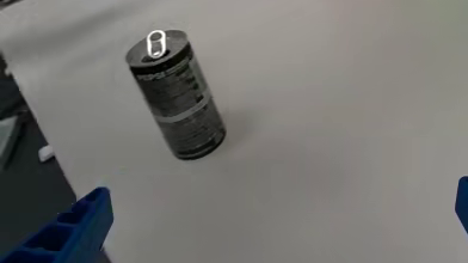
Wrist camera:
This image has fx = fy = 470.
Q: real length of the can at <167, 72>, in millimetres? Answer in JSON.
A: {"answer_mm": 112}
Q: Planning a pinch grasp: is the can at <167, 72> narrower than the 96 mm finger gap? Answer in JSON.
A: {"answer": true}
Q: Quick one: depth of the can at <167, 72>, in millimetres? Answer in JSON.
A: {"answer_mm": 361}
